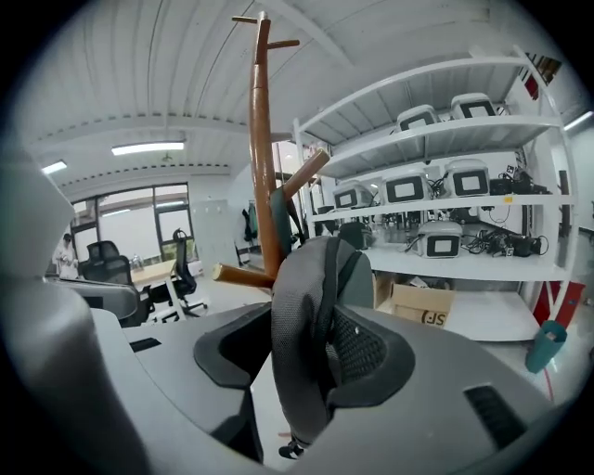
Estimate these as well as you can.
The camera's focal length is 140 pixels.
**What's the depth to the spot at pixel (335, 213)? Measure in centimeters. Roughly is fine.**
104 centimeters

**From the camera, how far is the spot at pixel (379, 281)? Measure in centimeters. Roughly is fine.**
92 centimeters

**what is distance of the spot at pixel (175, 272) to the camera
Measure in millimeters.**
1399 millimeters

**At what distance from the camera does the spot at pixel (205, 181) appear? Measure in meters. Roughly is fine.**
3.22 meters

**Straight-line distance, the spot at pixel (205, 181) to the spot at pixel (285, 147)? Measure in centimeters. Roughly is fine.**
391 centimeters

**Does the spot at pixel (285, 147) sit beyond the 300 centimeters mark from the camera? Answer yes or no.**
yes

